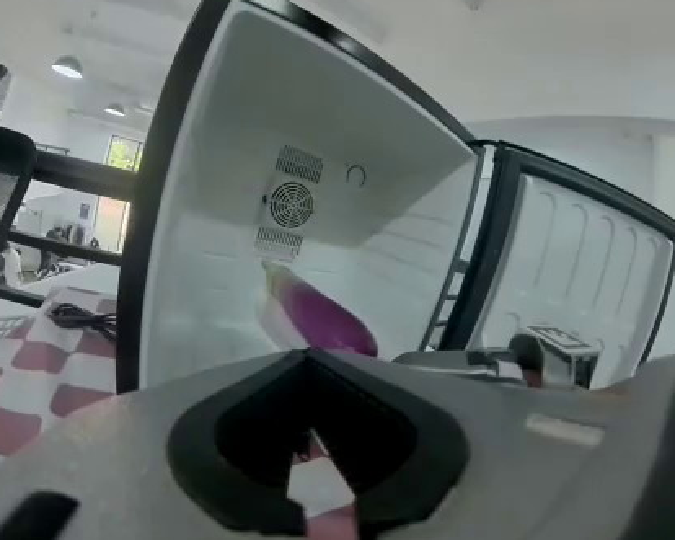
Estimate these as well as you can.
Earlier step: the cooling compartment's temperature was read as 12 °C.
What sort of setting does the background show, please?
A bright indoor room with white walls.
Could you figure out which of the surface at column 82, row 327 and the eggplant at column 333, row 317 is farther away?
the surface at column 82, row 327
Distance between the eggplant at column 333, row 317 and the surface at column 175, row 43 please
490.1 cm
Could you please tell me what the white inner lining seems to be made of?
Smooth white plastic.
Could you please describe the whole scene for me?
A gripper is facing a small open fridge with a white interior, and a purple and pale eggplant is inside it. The fridge door is swung open to the right, and a red and white checked surface is visible on the left. Behind it is a bright room with hanging lamps and a window.
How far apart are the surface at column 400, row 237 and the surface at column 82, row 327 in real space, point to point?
62.3 cm
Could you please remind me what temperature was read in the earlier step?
The temperature read earlier was 12 °C.
